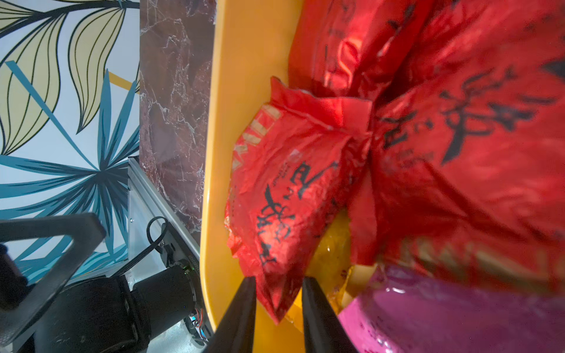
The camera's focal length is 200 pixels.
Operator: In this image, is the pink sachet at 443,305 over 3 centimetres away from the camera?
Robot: Yes.
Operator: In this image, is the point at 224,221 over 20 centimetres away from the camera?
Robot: No.
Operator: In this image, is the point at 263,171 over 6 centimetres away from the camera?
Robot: Yes.
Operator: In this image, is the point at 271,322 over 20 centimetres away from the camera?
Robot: No.
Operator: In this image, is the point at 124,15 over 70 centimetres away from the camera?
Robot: No.
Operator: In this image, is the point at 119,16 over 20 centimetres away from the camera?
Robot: Yes.
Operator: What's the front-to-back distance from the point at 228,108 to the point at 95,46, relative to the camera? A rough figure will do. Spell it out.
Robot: Twenty-three centimetres.
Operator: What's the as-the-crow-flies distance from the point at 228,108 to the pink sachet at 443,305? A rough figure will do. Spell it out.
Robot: Twelve centimetres.
